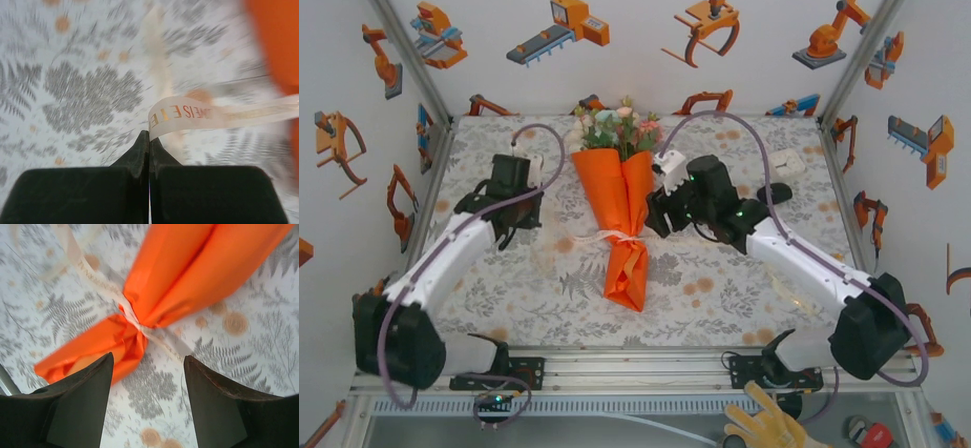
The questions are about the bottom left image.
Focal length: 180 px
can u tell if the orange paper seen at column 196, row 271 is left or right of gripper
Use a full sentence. Relative to the gripper, the orange paper seen at column 196, row 271 is on the right.
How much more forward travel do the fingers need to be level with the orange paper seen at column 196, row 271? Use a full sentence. Along where the gripper points, the separation between its tips and the orange paper seen at column 196, row 271 is 14 cm.
